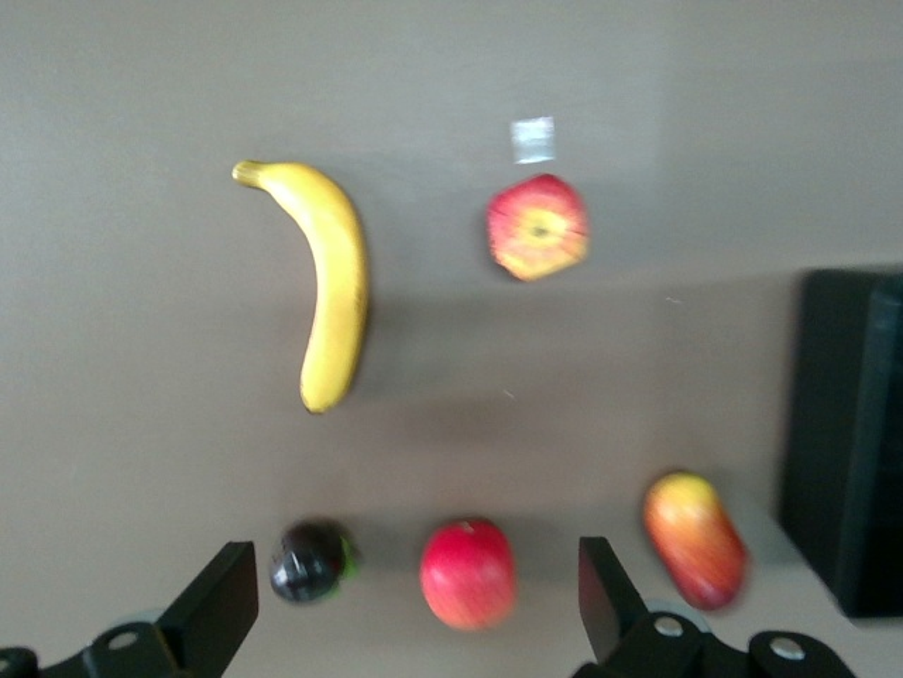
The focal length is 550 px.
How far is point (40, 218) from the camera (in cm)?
40.8
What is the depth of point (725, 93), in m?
0.38
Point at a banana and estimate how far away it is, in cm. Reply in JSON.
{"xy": [312, 198], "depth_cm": 37.7}
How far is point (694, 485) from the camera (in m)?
0.42
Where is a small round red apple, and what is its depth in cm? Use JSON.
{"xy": [469, 572], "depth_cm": 41.0}
